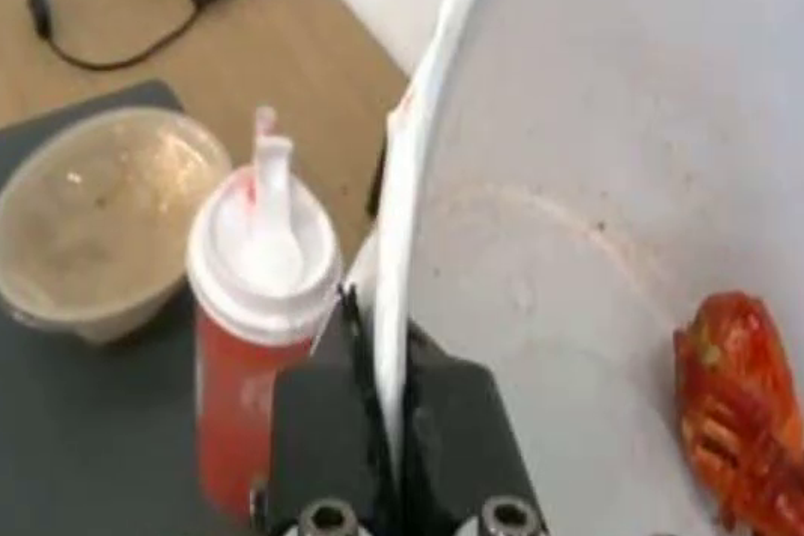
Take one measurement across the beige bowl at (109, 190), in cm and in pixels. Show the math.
Physical size ≈ 19.2 cm
Edges: (50, 330), (145, 108)
Apparent size = √((145 − 50)² + (330 − 108)²) = 241 px
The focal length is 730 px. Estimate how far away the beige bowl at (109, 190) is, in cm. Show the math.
Depth = focal length × physical size / apparent size = 730 × 19.2 / 241 = 58.2 cm
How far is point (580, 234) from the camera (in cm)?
21.6
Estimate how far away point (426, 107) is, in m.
0.12
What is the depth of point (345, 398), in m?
0.11
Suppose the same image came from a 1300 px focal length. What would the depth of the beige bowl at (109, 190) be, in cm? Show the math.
Depth = focal length × physical size / apparent size = 1300 × 19.2 / 241 = 103.6 cm
